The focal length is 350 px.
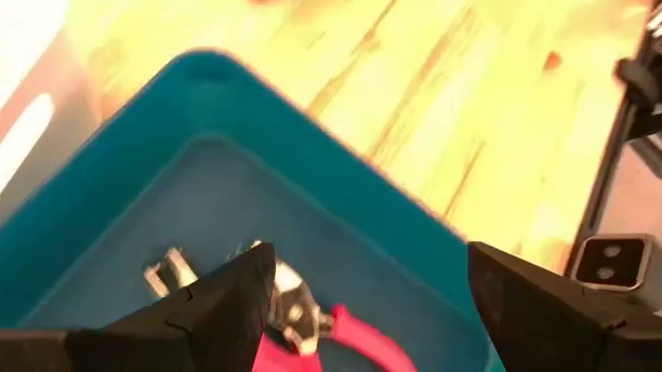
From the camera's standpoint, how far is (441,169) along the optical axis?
9.84 inches

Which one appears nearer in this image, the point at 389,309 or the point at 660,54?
the point at 389,309

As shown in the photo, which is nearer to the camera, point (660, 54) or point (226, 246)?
point (226, 246)

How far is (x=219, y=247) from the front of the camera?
0.191 m

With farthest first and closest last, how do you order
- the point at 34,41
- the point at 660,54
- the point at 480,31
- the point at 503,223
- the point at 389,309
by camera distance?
the point at 660,54, the point at 480,31, the point at 503,223, the point at 389,309, the point at 34,41

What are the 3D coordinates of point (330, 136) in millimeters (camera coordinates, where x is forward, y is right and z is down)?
(158, 0, -22)

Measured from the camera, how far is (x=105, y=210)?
0.164 m

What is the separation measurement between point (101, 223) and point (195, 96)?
76mm

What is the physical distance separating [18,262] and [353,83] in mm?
198

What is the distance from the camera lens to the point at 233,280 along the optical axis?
7.8 centimetres

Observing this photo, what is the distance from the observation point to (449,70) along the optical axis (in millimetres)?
272

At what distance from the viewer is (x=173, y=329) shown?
0.058 meters

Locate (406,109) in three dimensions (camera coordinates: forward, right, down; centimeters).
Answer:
(25.1, 5.4, -5.4)

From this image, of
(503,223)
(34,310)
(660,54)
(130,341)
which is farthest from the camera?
(660,54)

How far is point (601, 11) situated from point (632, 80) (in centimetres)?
8.0

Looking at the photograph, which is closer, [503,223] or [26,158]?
[26,158]

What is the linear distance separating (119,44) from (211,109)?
0.234 ft

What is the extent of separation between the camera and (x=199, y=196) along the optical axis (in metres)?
0.194

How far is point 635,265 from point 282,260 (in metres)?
0.234

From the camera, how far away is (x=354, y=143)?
231mm

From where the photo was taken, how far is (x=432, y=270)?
20.6 cm

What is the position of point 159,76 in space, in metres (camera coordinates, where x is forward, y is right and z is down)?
(0.135, -0.066, -0.042)

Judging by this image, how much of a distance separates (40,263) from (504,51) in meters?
0.342
